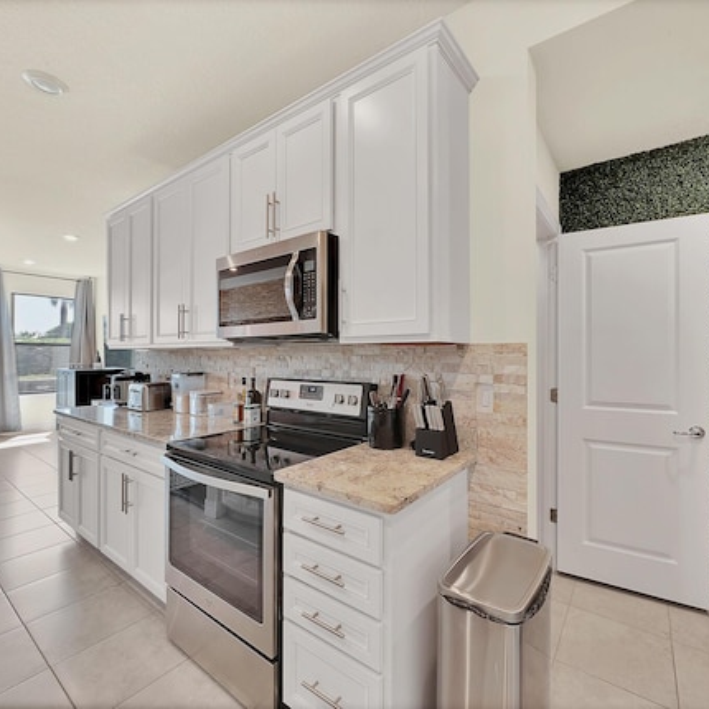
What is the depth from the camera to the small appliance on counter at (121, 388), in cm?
320.5
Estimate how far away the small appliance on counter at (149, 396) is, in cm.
282.8
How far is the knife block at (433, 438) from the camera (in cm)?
157.7
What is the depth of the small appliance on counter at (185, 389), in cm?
282.8
